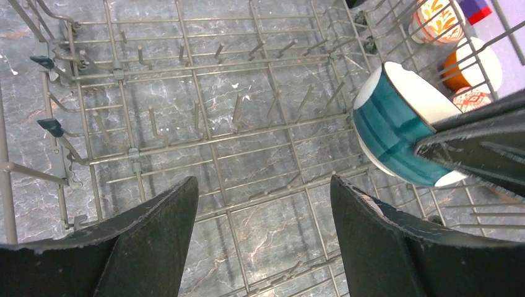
Q: Operator question: is the dish rack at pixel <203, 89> to the gripper's left in this view? True or false?
A: true
Q: Can you tell how far the blue-rimmed bowl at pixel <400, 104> is from the camera? Report lengths in inches.
A: 7.3
Q: how far in front of the tool tip is the dish rack, along the approach
Report lengths in inches.
A: 9.1
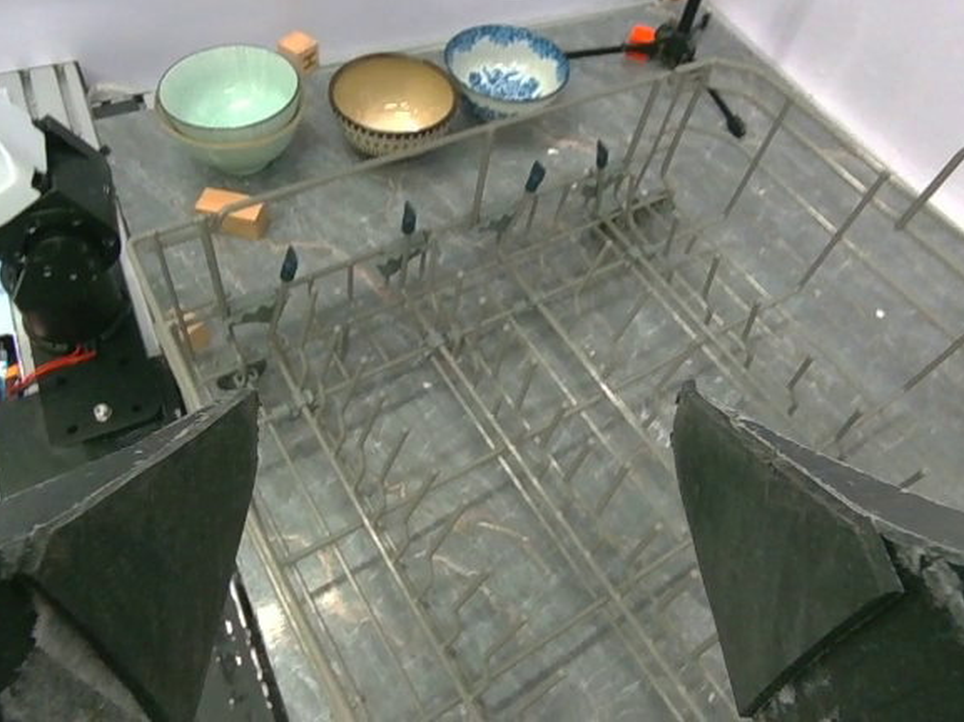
Q: Can you tell how far the dish rack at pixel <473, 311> is from the camera? Report lengths in inches.
A: 22.5
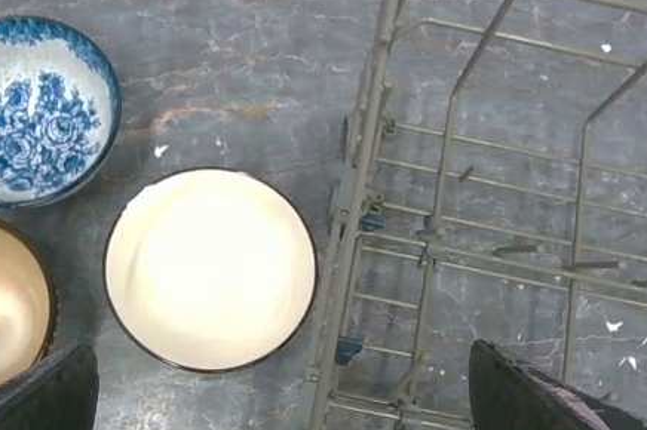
Q: Can you tell how far the bowl at pixel <14, 103> is from the camera? Report lengths in inches.
A: 15.9
